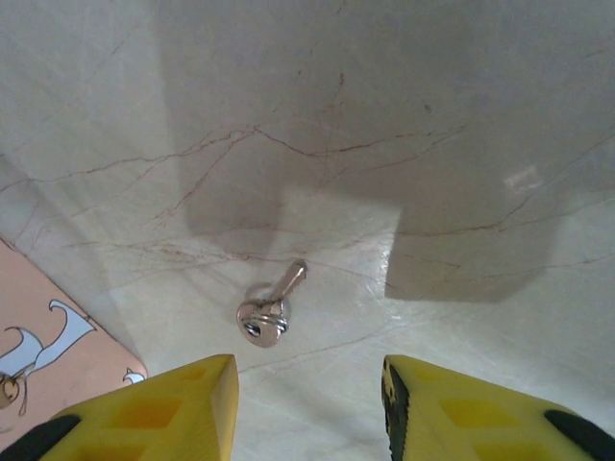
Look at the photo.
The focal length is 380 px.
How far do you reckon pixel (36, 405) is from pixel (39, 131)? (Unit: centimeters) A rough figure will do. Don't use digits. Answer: eight centimetres
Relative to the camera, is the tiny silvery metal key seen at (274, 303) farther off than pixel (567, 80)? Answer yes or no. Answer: yes
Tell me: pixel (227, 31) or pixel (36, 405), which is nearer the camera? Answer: pixel (227, 31)
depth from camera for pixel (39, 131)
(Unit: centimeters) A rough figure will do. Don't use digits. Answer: eleven centimetres
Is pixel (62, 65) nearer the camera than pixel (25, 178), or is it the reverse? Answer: pixel (62, 65)
